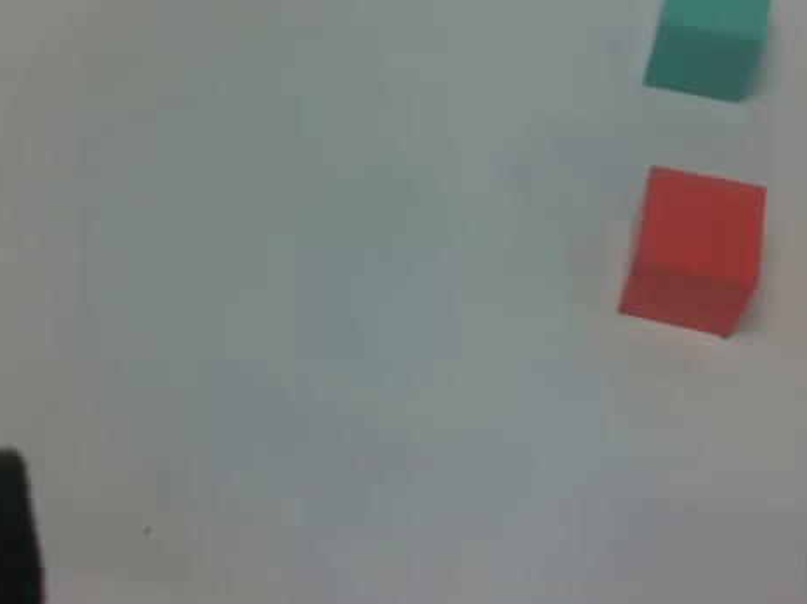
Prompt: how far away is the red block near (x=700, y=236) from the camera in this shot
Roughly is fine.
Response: Roughly 35 centimetres from the viewpoint.

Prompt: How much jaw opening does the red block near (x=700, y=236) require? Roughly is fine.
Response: Best guess: 4 centimetres.

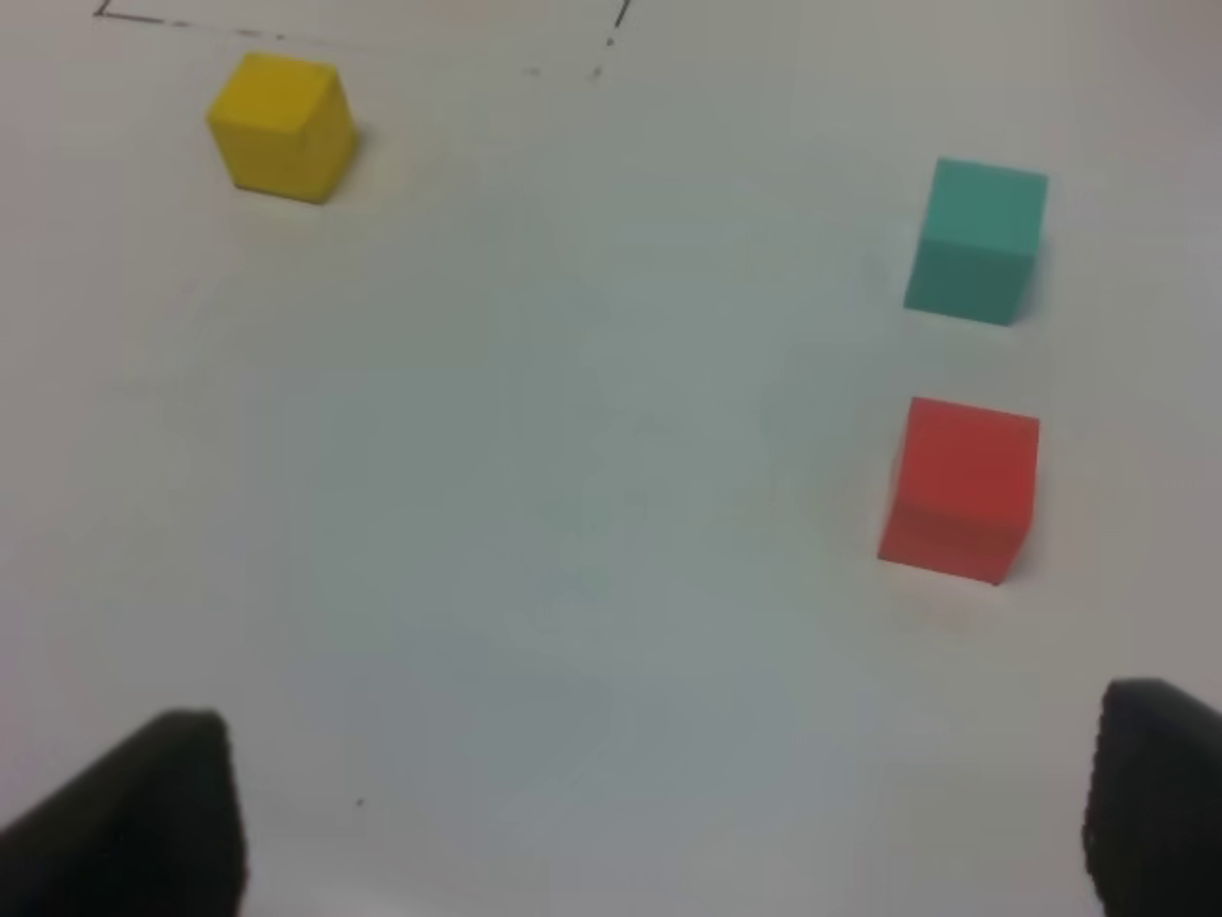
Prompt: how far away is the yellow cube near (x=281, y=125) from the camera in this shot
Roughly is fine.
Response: Roughly 45 centimetres from the viewpoint.

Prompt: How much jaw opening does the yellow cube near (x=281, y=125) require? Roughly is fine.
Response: Best guess: 6 centimetres.

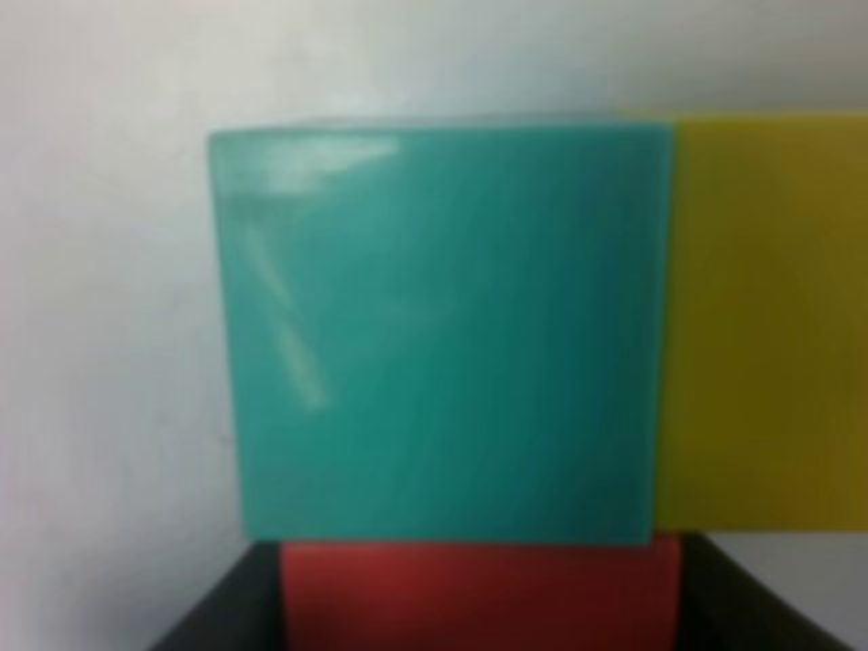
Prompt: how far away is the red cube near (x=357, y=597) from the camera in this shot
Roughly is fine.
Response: Roughly 9 centimetres from the viewpoint.

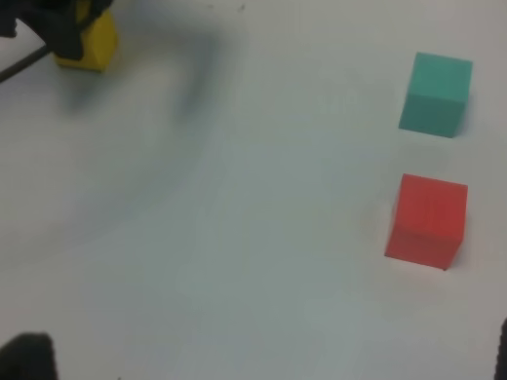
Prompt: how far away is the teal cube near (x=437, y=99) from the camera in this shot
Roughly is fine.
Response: Roughly 41 centimetres from the viewpoint.

